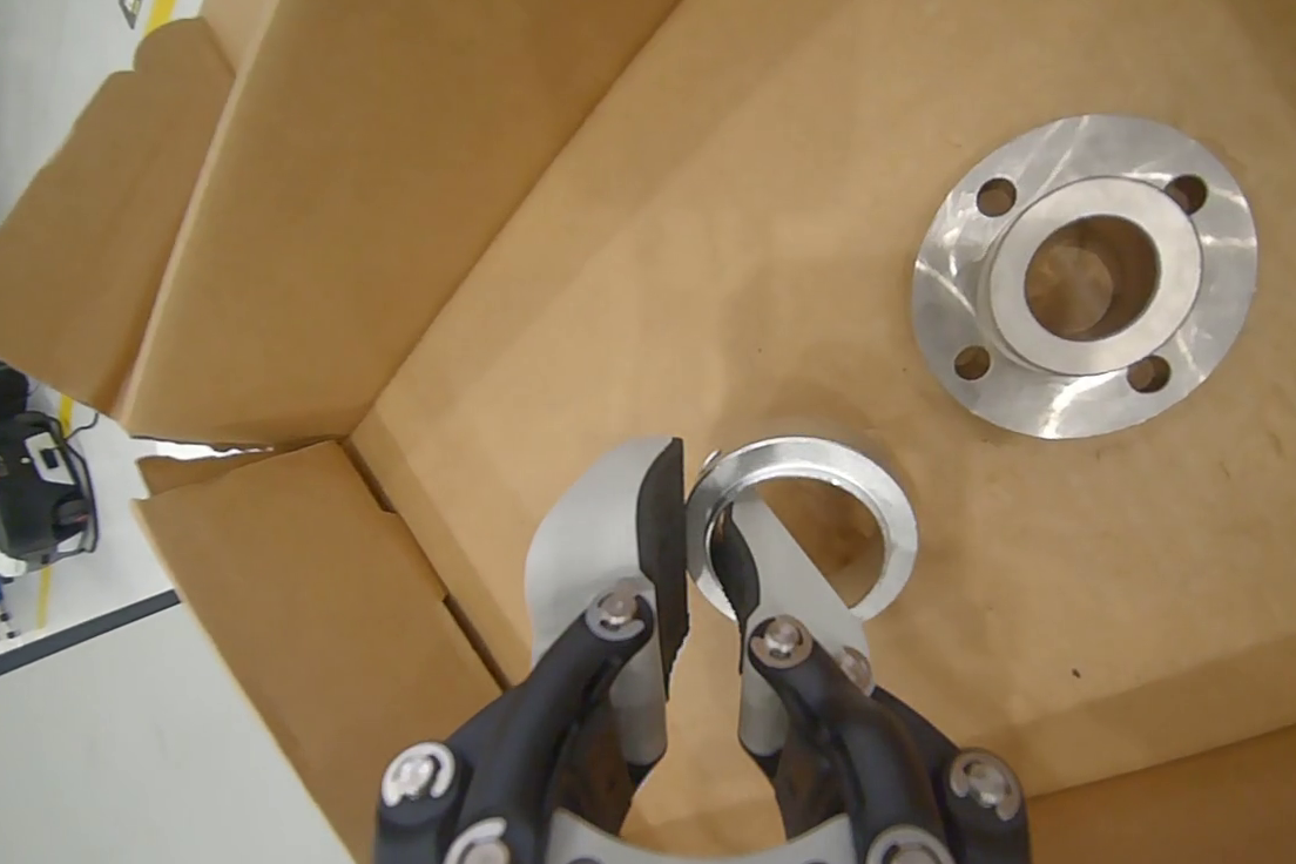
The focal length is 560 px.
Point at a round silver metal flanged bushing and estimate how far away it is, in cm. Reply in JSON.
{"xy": [1087, 275], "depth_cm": 10.3}
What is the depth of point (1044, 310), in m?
0.107
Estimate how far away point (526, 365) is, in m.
0.166
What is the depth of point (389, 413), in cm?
19.9
